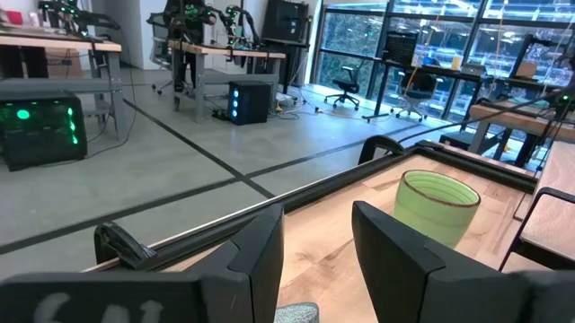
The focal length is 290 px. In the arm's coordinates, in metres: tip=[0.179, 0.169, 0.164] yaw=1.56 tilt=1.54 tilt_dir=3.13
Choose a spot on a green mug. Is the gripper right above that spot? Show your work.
Green mug: pixel (437, 202)
Where the gripper would land: below the image
Gap right in the image ≈ 0.158 m
Gap up in the image ≈ 0.178 m
Image right, in the arm's axes = (cos(yaw), sin(yaw)) = (cos(1.56), sin(1.56)) = (0.011, 1.000)
Image up, in the arm's axes = (-sin(yaw), cos(yaw)) = (-1.000, 0.011)
Move = gap right · image right + gap up · image up = 0.158 · (0.011, 1.000) + 0.178 · (-1.000, 0.011) = (-0.176, 0.160) m
Target = tip + move = (0.179, 0.169) + (-0.176, 0.160) = (0.003, 0.329) m
Distance to move = √((-0.176)² + 0.160²) = 0.238 m
Lined up (within 0.02 m)? 0.238 ≥ 0.02, so no
